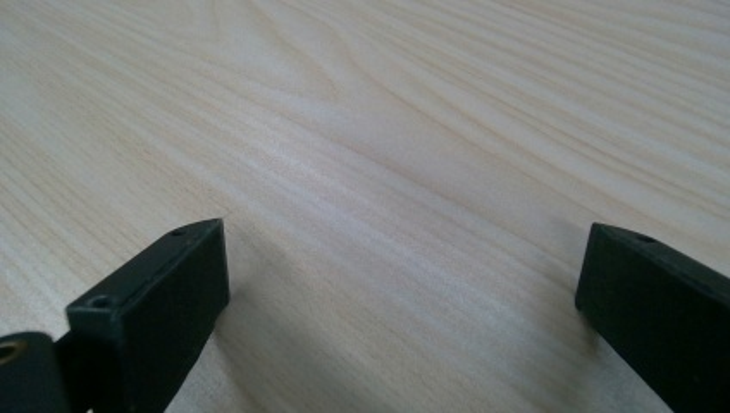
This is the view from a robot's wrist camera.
what depth is the spot at (x=262, y=162) at
A rough figure will do. Reply in plain English. -> The camera is separated from the spot at (x=262, y=162) by 5 in.
need distance the spot at (x=66, y=190) to the spot at (x=706, y=226)
A rough figure will do. Reply in plain English. -> Taking depth into account, the spot at (x=66, y=190) and the spot at (x=706, y=226) are 8 in apart.
How far is the spot at (x=520, y=231) from where the picture was taken? A rough figure will do. Reply in plain English. -> The spot at (x=520, y=231) sits 4 in from the camera.
how far away is the spot at (x=197, y=67) from the camera in this shot
A rough figure will do. Reply in plain English. -> Measured from the camera, the spot at (x=197, y=67) is 5 in away.
What is the distance between the camera and the spot at (x=706, y=226)? A rough figure will do. Reply in plain English. -> The spot at (x=706, y=226) appears at a camera distance of 4 in.
How far apart, point to point, are the spot at (x=295, y=214) and the spot at (x=665, y=326)? A rough figure will do. Reply in plain English. -> The straight-line distance between the spot at (x=295, y=214) and the spot at (x=665, y=326) is 3 in.
Camera distance of the spot at (x=66, y=190)? A rough figure will do. Reply in plain English. -> In camera coordinates, the spot at (x=66, y=190) has a depth of 4 in.
